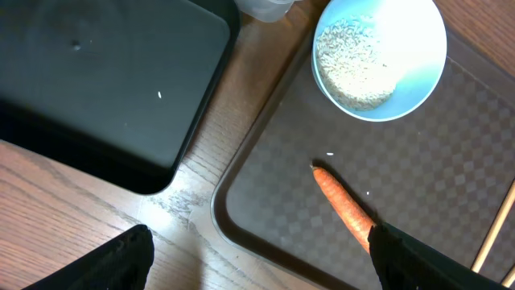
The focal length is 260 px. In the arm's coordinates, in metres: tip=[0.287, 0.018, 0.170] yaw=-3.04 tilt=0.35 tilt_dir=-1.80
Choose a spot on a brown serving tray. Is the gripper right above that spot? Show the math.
Brown serving tray: at (265, 161)
Spot straight below the gripper: (239, 156)
Gap right in the picture: about 0.028 m
Gap up in the picture: about -0.006 m
Picture right, in the arm's axes = (cos(yaw), sin(yaw)) = (cos(-3.04), sin(-3.04)) = (-0.995, -0.101)
Picture up, in the arm's axes = (-sin(yaw), cos(yaw)) = (0.101, -0.995)
Move = gap right * picture right + gap up * picture up = 0.028 * (-0.995, -0.101) + (-0.006) * (0.101, -0.995) = (-0.028, 0.003) m
New position = tip + move = (0.287, 0.018) + (-0.028, 0.003) = (0.259, 0.021) m
Length of the move = sqrt((-0.028)^2 + 0.003^2) = 0.028 m
Lined up (within 0.02 m)? 0.028 >= 0.02, so no
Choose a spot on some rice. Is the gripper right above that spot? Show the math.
Rice: at (353, 68)
Spot straight below the gripper: (239, 156)
Gap right in the picture: about 0.109 m
Gap up in the picture: about 0.087 m
Picture right, in the arm's axes = (cos(yaw), sin(yaw)) = (cos(-3.04), sin(-3.04)) = (-0.995, -0.101)
Picture up, in the arm's axes = (-sin(yaw), cos(yaw)) = (0.101, -0.995)
Move = gap right * picture right + gap up * picture up = 0.109 * (-0.995, -0.101) + 0.087 * (0.101, -0.995) = (-0.100, -0.098) m
New position = tip + move = (0.287, 0.018) + (-0.100, -0.098) = (0.187, -0.080) m
Length of the move = sqrt((-0.100)^2 + (-0.098)^2) = 0.140 m
Lined up (within 0.02 m)? 0.140 >= 0.02, so no
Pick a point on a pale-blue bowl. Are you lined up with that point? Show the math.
Pale-blue bowl: at (378, 55)
Spot straight below the gripper: (239, 156)
Gap right in the picture: about 0.137 m
Gap up in the picture: about 0.102 m
Picture right, in the arm's axes = (cos(yaw), sin(yaw)) = (cos(-3.04), sin(-3.04)) = (-0.995, -0.101)
Picture up, in the arm's axes = (-sin(yaw), cos(yaw)) = (0.101, -0.995)
Move = gap right * picture right + gap up * picture up = 0.137 * (-0.995, -0.101) + 0.102 * (0.101, -0.995) = (-0.126, -0.115) m
New position = tip + move = (0.287, 0.018) + (-0.126, -0.115) = (0.161, -0.097) m
Length of the move = sqrt((-0.126)^2 + (-0.115)^2) = 0.171 m
Lined up (within 0.02 m)? 0.171 >= 0.02, so no
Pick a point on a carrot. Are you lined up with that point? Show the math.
Carrot: at (342, 205)
Spot straight below the gripper: (239, 156)
Gap right in the picture: about 0.105 m
Gap up in the picture: about -0.049 m
Picture right, in the arm's axes = (cos(yaw), sin(yaw)) = (cos(-3.04), sin(-3.04)) = (-0.995, -0.101)
Picture up, in the arm's axes = (-sin(yaw), cos(yaw)) = (0.101, -0.995)
Move = gap right * picture right + gap up * picture up = 0.105 * (-0.995, -0.101) + (-0.049) * (0.101, -0.995) = (-0.109, 0.038) m
New position = tip + move = (0.287, 0.018) + (-0.109, 0.038) = (0.178, 0.056) m
Length of the move = sqrt((-0.109)^2 + 0.038^2) = 0.115 m
Lined up (within 0.02 m)? 0.115 >= 0.02, so no
